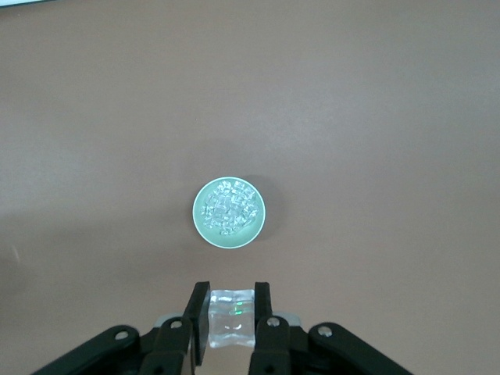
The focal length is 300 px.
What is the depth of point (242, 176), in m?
0.60
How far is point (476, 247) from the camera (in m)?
0.61
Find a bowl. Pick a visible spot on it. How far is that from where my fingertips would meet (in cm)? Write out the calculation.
Where the fingertips would meet: at (231, 298), depth ≈ 16.4 cm
Bowl: at (202, 226), depth ≈ 57.8 cm
Ahead = object depth − fingertip depth = 57.8 − 16.4 = 41.4 cm
Right of the fingertips ≈ -8.3 cm
Down from the fingertips ≈ 1.3 cm
Distance = √(ahead² + right² + down²) = √(41.4² + (-8.3)² + 1.3²) = 42.2 cm
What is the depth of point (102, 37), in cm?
58.0
